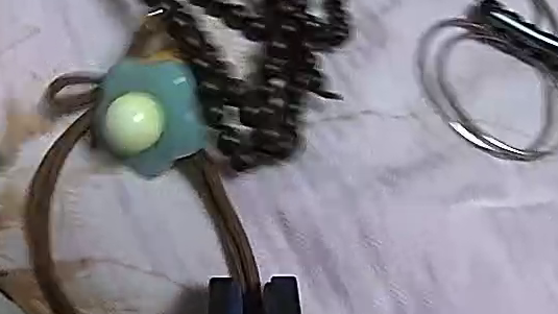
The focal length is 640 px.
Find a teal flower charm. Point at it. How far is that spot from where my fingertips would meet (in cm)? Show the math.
Where the fingertips would meet: at (242, 301), depth: about 13.1 cm
Teal flower charm: at (149, 120), depth: about 12.6 cm
Forward = object depth - fingertip depth = 12.6 - 13.1 = -0.5 cm
Right of the fingertips: about -1.8 cm
Down from the fingertips: about -3.7 cm
Distance = sqrt(forward^2 + right^2 + down^2) = sqrt((-0.5)^2 + (-1.8)^2 + (-3.7)^2) = 4.1 cm
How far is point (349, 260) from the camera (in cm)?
13.2
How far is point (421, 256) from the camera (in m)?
0.14
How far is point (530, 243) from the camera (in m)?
0.14
